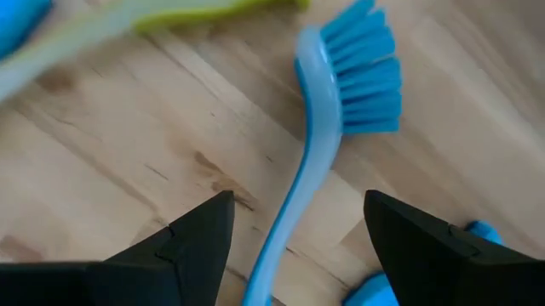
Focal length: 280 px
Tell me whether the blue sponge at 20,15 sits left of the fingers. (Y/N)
Y
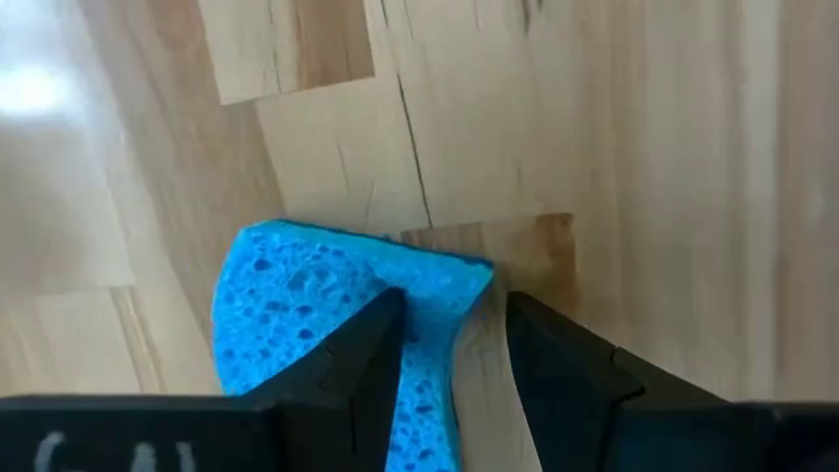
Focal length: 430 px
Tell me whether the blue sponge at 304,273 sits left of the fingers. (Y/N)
Y
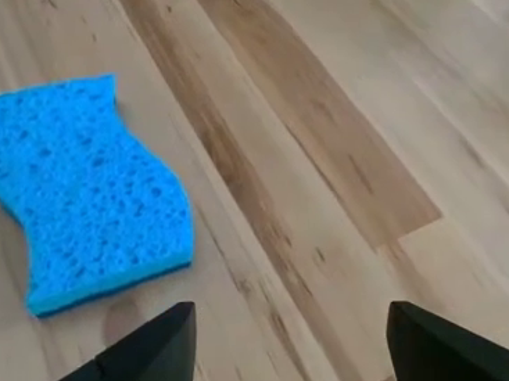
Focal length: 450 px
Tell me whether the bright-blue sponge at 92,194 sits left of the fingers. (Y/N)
Y
